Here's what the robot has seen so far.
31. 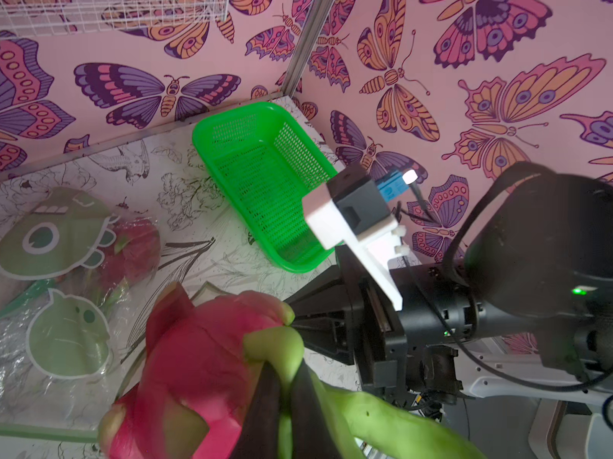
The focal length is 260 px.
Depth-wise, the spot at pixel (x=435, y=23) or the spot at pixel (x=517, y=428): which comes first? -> The spot at pixel (x=435, y=23)
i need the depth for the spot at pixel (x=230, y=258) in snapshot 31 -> 53.3 centimetres
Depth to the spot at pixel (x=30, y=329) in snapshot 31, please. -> 30.7 centimetres
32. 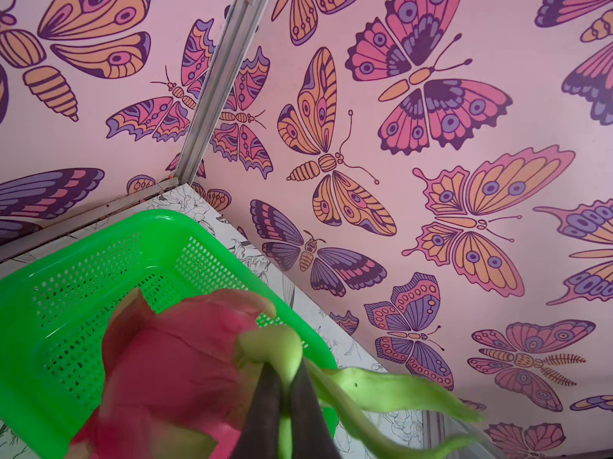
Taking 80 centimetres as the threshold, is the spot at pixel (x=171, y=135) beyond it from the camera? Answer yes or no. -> No
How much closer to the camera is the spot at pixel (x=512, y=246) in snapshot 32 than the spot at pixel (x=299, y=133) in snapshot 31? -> 18.9 centimetres
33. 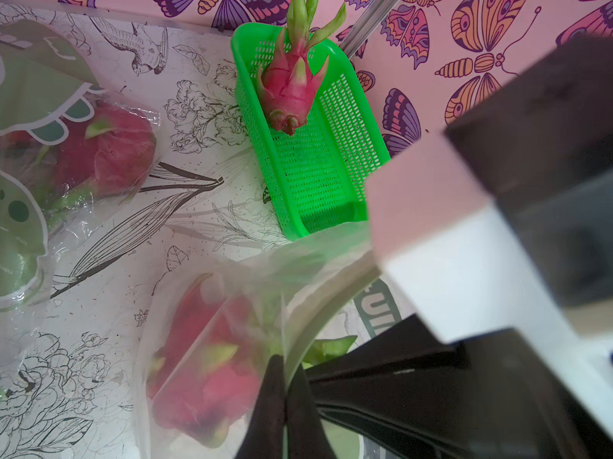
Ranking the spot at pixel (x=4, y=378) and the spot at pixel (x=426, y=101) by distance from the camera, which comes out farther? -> The spot at pixel (x=426, y=101)
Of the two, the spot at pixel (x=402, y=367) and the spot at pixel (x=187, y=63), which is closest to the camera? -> The spot at pixel (x=402, y=367)
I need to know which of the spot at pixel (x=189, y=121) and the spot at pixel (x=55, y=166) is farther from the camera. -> The spot at pixel (x=189, y=121)
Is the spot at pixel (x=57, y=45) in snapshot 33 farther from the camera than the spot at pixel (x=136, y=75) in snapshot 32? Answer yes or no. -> No
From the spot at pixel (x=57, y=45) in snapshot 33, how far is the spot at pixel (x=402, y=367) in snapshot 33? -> 39.7 centimetres
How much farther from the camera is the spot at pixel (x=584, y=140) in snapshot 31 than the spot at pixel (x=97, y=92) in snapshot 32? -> 16.7 centimetres
